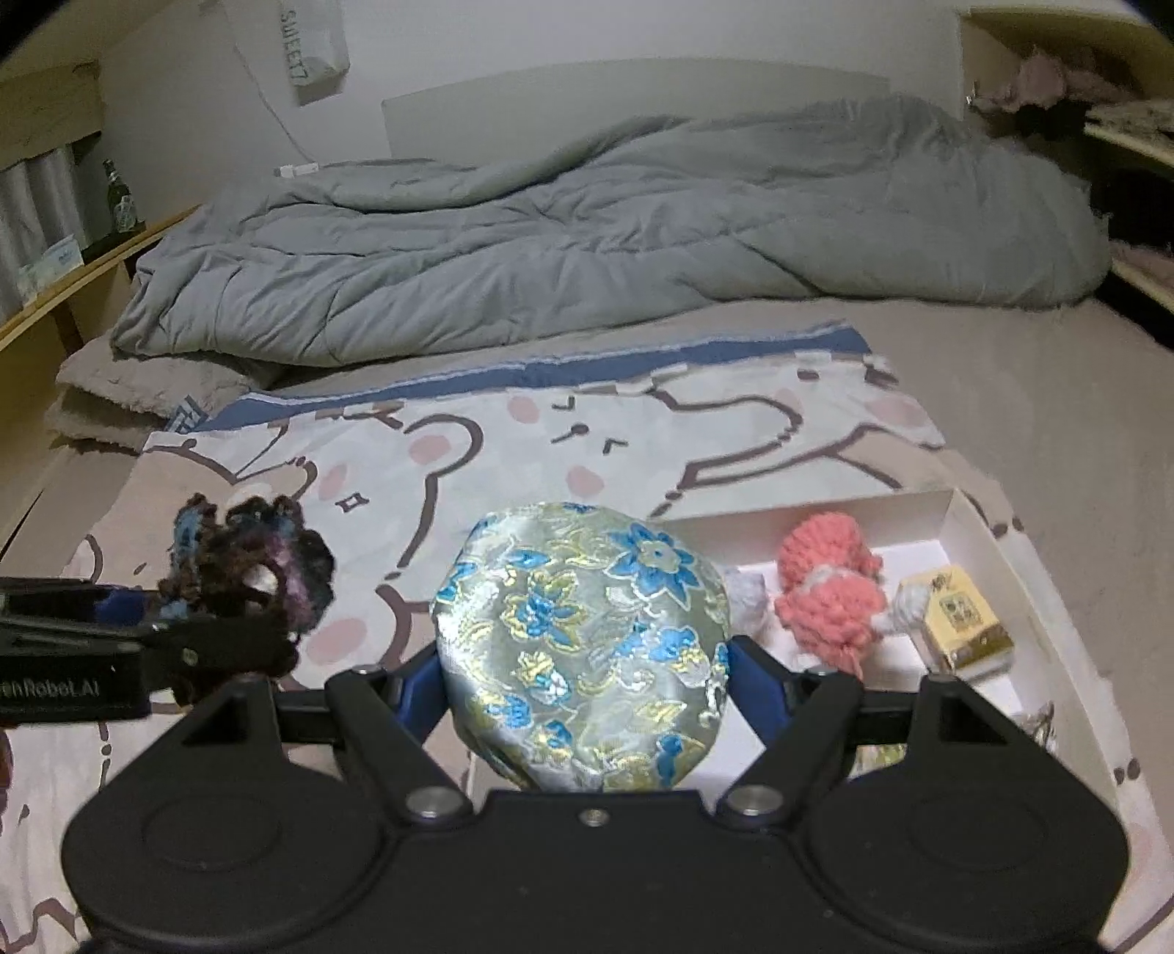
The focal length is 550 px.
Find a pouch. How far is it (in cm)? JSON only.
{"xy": [579, 660], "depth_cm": 11.0}
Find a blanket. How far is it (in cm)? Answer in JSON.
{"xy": [456, 470], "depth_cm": 48.8}
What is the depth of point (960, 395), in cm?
50.4
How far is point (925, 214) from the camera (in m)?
0.691
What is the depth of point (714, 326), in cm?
67.1
